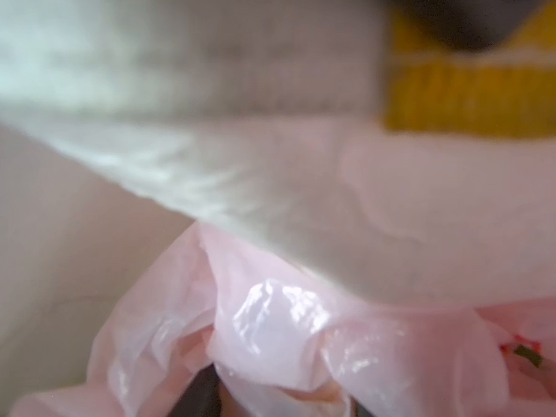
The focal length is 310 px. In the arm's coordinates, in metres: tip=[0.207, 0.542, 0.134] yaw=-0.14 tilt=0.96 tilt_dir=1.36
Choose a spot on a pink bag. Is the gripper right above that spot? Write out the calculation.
Pink bag: at (271, 326)
Going straight down, the gripper lands at: (284, 381)
Gap right in the image ≈ -0.005 m
Gap up in the image ≈ 0.012 m
Image right, in the arm's axes = (cos(yaw), sin(yaw)) = (cos(-0.14), sin(-0.14)) = (0.990, -0.140)
Image up, in the arm's axes = (-sin(yaw), cos(yaw)) = (0.140, 0.990)
Move = gap right · image right + gap up · image up = -0.005 · (0.990, -0.140) + 0.012 · (0.140, 0.990) = (-0.003, 0.013) m
New position = tip + move = (0.207, 0.542) + (-0.003, 0.013) = (0.204, 0.555) m
Distance to move = √((-0.003)² + 0.013²) = 0.013 m
Lined up (within 0.02 m)? 0.013 < 0.02, so yes
